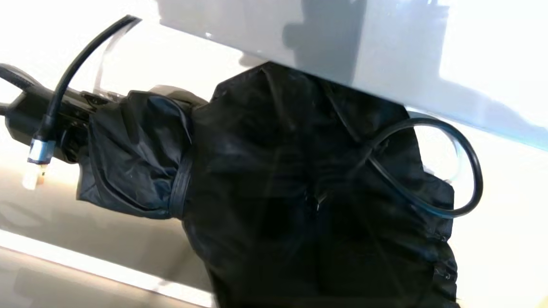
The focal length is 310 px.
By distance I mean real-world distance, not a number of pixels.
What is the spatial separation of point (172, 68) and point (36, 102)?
8.1 centimetres

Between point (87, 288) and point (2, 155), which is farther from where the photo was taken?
point (2, 155)

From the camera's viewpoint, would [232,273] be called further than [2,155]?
No

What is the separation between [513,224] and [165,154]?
0.778 feet

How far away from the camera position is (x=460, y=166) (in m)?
0.201

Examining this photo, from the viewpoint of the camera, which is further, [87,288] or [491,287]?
[491,287]

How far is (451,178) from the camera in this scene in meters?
0.206

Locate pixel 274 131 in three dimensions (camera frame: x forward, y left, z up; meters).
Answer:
(0.155, 0.000, 0.011)

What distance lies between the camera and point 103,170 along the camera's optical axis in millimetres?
168

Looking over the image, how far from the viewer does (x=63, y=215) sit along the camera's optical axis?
20.2cm

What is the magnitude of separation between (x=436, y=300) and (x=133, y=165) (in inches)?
6.31

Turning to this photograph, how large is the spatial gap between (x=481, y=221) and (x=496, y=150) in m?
0.054

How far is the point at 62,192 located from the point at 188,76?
0.124m

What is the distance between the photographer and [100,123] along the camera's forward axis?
168 millimetres

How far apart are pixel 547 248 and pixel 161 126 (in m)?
0.277

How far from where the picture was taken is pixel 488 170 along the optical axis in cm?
20.3

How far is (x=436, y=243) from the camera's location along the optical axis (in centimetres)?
14.9

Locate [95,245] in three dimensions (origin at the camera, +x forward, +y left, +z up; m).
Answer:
(0.190, 0.110, -0.057)

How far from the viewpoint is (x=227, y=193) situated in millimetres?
157

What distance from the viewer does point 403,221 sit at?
149 mm

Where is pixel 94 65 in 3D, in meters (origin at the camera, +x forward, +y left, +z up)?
(0.191, 0.110, 0.054)
